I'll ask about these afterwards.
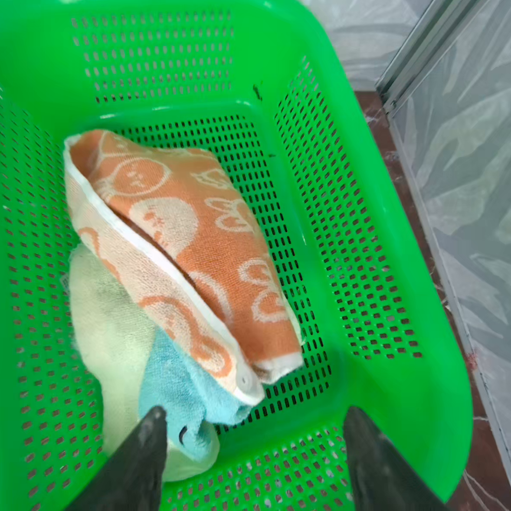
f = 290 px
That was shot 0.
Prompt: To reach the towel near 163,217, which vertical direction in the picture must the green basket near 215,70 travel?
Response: down

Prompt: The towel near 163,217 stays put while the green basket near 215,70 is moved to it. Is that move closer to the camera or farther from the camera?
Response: closer

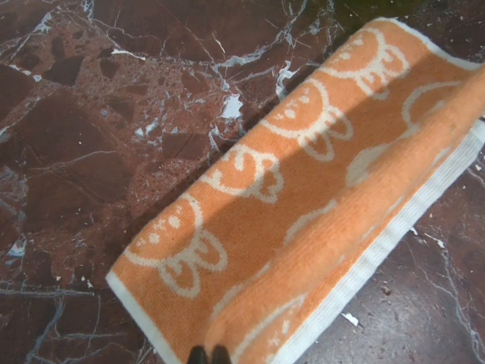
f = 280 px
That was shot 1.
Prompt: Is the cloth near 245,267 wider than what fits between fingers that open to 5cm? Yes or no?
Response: yes

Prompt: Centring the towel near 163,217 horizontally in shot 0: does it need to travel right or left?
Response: right

